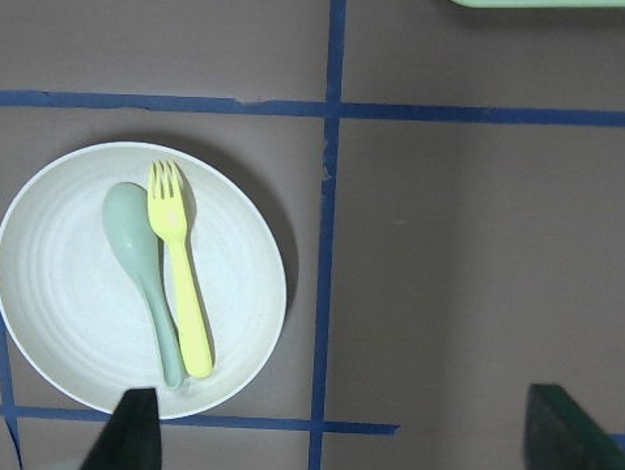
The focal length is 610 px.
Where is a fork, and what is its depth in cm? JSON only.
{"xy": [165, 206], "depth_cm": 40.3}
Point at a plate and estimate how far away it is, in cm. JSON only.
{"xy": [75, 317], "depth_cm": 44.3}
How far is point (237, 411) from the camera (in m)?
0.471
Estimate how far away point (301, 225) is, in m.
0.426
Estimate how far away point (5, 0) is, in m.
0.387
